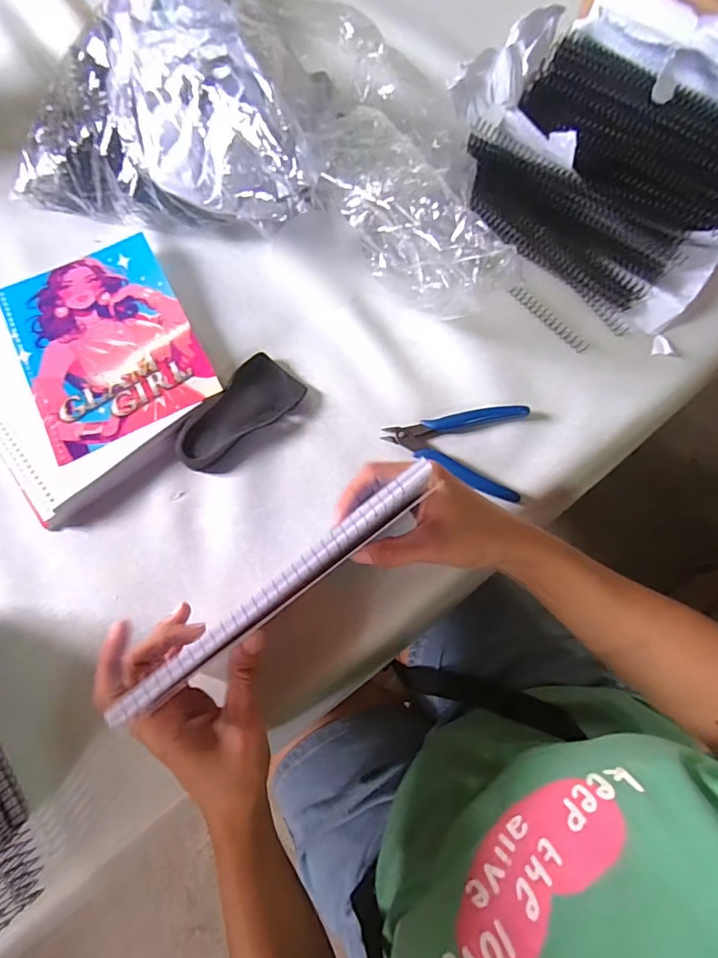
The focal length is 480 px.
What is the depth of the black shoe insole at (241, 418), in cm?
42.1
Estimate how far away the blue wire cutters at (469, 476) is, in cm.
41.6
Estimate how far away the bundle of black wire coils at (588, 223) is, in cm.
46.8
